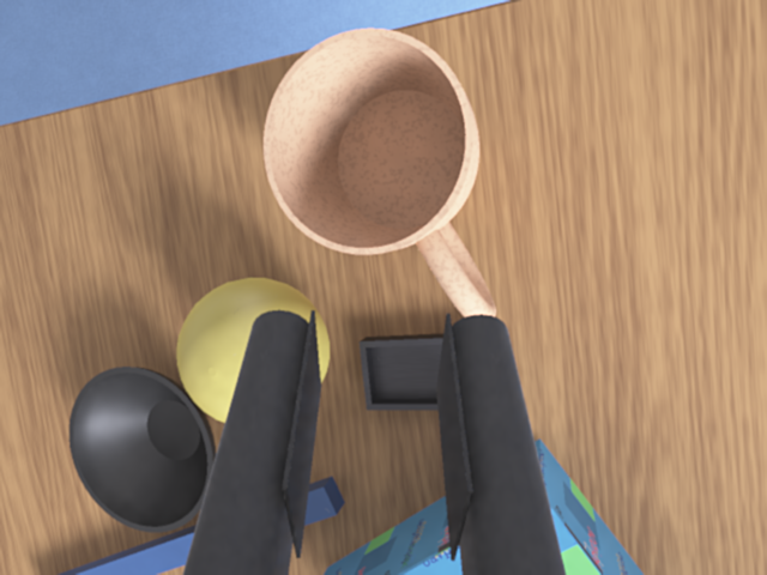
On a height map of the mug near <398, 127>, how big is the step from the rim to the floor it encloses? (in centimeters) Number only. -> 5.5
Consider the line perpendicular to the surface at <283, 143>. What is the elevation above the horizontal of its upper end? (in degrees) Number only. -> 1
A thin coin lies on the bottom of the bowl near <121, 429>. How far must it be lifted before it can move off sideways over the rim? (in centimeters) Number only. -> 2.7
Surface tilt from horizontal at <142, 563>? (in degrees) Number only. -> 0
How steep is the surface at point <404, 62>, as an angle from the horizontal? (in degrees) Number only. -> 85
